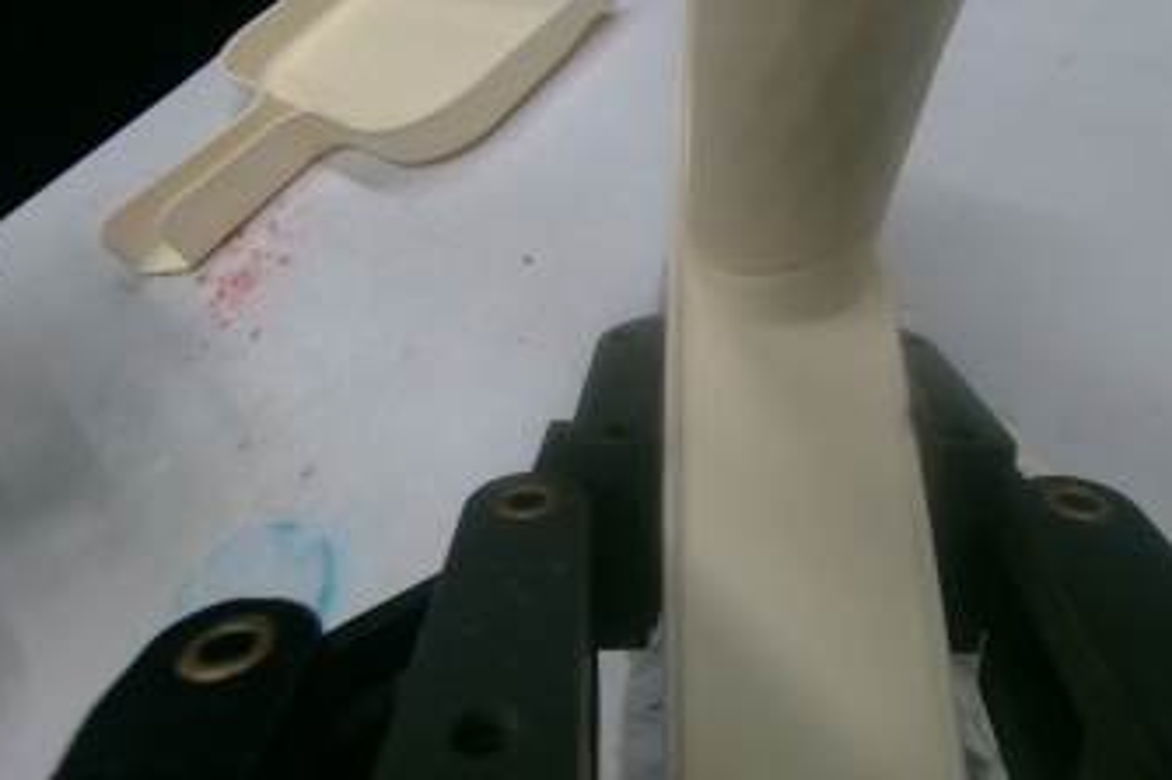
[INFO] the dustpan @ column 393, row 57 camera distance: 32.7 cm
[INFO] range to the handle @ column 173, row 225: 26.6 cm
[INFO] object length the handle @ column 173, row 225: 8.4 cm
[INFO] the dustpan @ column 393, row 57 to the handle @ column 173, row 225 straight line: 11.6 cm
